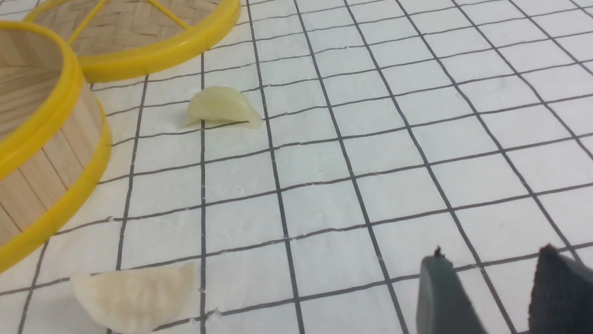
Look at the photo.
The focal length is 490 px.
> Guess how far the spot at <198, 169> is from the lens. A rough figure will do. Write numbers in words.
Thirty-three centimetres.
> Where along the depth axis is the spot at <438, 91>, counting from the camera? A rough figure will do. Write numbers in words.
Thirty-six centimetres.
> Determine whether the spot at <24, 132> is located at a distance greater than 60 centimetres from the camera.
No.
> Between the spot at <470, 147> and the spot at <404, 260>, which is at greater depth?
The spot at <470, 147>.
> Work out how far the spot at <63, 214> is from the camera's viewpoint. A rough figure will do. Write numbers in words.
Thirty-one centimetres.
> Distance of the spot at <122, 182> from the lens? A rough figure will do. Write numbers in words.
Thirty-three centimetres.
